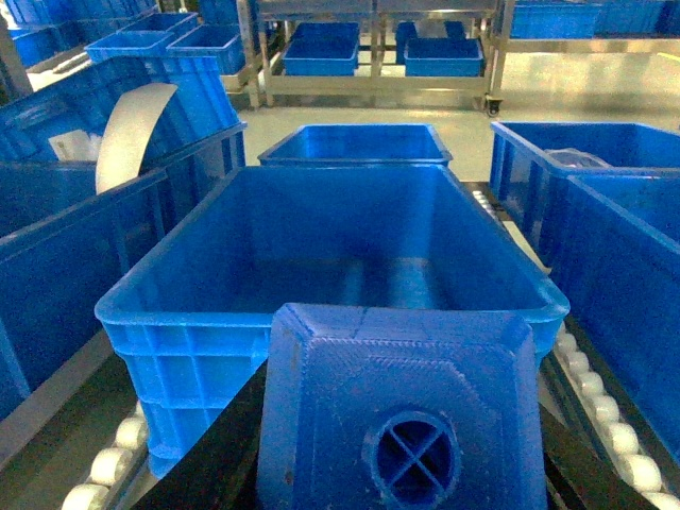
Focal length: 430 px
Question: Estimate the camera's range to the open blue container seen at column 181, row 320.
Answer: 269 mm

Question: Estimate the camera's range to the white curved sheet seen at column 128, row 133.
Answer: 622 mm

Question: Estimate the camera's range to point column 57, row 148.
Answer: 723 mm

Question: Estimate the camera's range to point column 612, row 442.
Answer: 395 mm

Question: Estimate the camera's range to point column 546, row 252.
Answer: 678 mm

